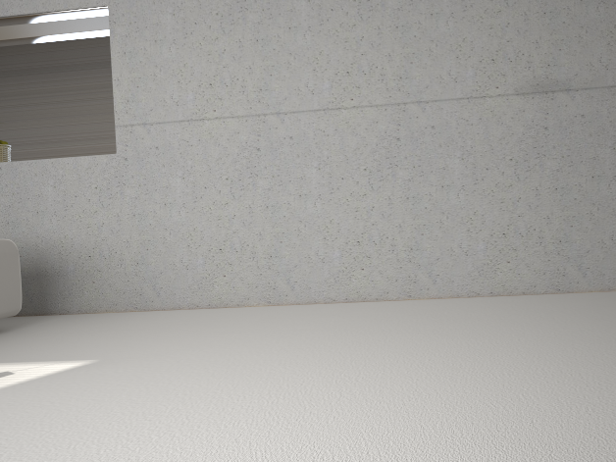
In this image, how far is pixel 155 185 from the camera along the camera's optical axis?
18.2ft

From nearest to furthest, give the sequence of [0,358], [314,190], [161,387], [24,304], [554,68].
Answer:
1. [161,387]
2. [0,358]
3. [554,68]
4. [314,190]
5. [24,304]

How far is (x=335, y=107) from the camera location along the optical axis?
5279 mm

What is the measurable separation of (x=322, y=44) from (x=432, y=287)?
5.34 feet

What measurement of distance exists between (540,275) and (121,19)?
3070 millimetres

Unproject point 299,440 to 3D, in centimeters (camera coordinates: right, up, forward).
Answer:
(-2, -54, 228)

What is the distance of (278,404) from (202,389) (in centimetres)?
40

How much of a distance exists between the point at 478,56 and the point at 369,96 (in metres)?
0.69

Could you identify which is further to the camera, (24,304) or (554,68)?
(24,304)

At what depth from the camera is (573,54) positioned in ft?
16.3

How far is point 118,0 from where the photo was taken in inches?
218

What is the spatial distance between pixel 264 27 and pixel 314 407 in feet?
10.7

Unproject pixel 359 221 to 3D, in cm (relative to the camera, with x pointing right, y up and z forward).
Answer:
(32, 6, 528)

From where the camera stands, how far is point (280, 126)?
536 centimetres

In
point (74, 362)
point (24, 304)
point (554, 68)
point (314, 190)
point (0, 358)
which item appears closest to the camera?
point (74, 362)

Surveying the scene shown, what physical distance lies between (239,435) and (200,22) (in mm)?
3616

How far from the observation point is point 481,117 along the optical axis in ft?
16.7

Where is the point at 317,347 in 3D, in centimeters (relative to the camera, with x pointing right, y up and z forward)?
(4, -49, 372)

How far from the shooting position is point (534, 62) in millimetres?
5016

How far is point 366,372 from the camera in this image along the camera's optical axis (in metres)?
3.11

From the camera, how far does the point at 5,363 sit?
3.88 meters
